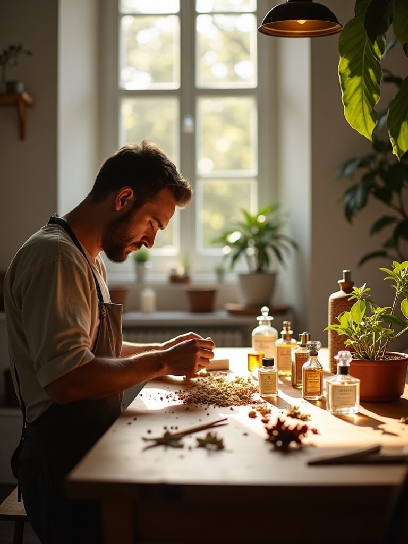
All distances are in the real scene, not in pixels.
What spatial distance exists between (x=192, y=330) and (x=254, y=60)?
1.99 meters

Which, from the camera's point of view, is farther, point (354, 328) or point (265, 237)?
point (265, 237)

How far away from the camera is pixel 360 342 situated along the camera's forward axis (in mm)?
1837

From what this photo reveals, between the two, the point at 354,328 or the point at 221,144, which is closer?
the point at 354,328

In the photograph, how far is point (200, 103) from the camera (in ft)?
14.8

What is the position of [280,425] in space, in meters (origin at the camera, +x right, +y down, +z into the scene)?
(0.17, 0.35, 1.42)

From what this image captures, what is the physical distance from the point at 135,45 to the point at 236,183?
1236 mm

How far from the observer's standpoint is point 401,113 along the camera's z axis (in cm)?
178

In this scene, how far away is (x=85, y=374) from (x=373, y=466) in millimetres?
713

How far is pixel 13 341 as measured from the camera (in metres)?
1.74

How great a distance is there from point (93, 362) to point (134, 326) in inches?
97.6

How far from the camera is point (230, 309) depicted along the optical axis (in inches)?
157

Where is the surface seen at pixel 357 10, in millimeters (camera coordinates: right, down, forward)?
(466, -794, 1910)

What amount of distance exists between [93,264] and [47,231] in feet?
0.69

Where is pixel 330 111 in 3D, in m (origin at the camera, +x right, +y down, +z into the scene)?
(0.73, -0.92, 3.62)

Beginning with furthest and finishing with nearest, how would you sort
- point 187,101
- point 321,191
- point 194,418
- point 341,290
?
point 187,101 > point 321,191 > point 341,290 > point 194,418

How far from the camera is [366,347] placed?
1.83 m

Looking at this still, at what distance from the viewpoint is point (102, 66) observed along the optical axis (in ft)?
14.8

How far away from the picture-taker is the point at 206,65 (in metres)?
4.50

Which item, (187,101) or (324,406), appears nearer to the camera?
(324,406)

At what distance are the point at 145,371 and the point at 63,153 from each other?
7.91 feet

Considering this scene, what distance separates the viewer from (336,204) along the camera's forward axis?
11.9 feet

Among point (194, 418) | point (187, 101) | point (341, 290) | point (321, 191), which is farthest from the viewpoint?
point (187, 101)
